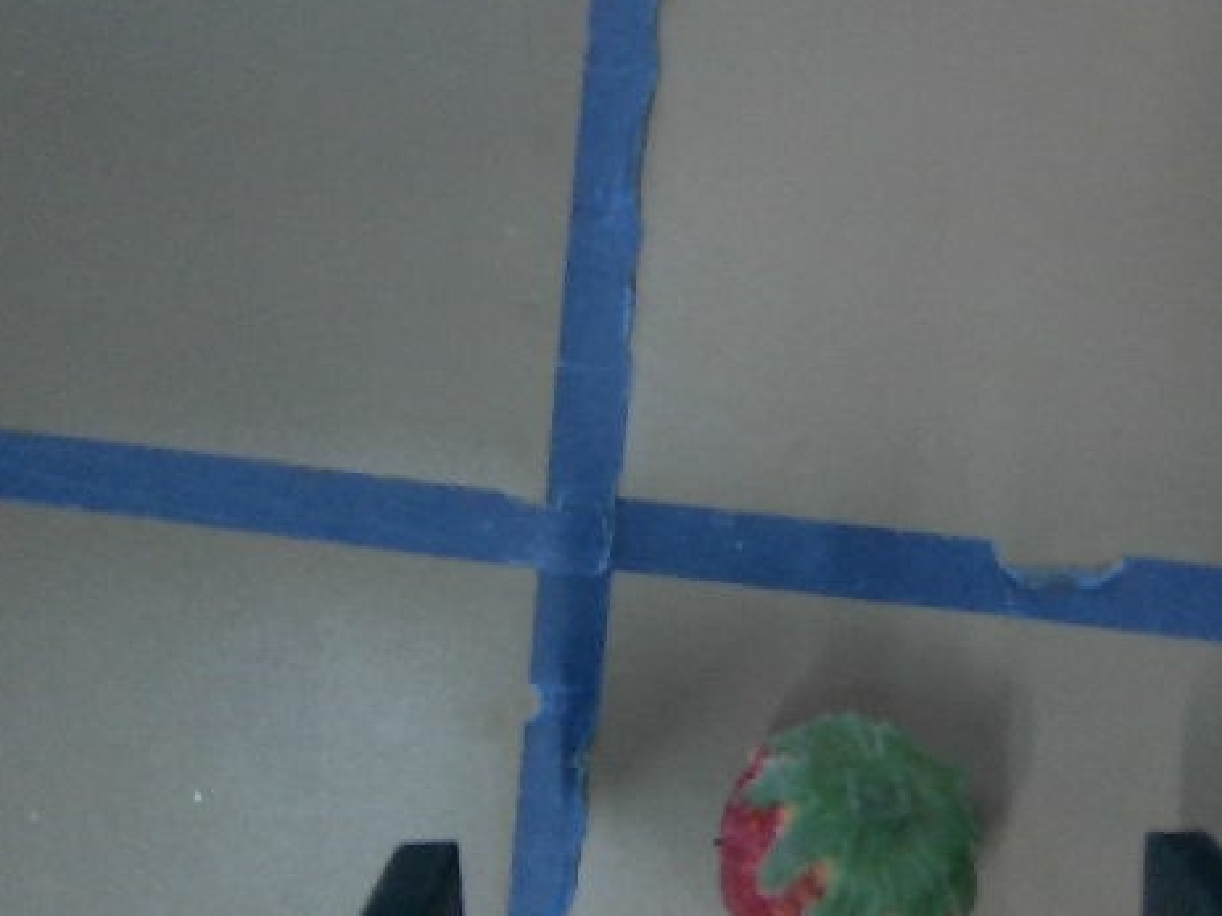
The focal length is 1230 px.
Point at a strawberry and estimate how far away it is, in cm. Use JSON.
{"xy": [848, 827], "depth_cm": 14.0}
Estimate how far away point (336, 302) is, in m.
0.161
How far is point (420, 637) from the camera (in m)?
0.166
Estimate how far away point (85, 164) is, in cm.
16.2
